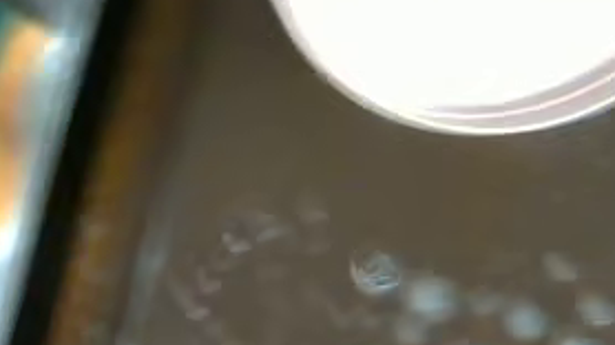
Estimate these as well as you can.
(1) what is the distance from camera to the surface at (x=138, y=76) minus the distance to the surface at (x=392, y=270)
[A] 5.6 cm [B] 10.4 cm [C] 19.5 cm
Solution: [A]
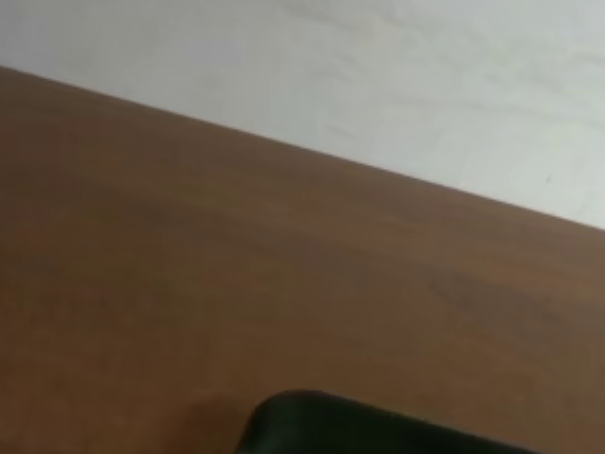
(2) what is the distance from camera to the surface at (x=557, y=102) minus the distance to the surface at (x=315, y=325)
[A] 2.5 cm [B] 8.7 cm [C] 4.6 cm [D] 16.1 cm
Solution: [D]
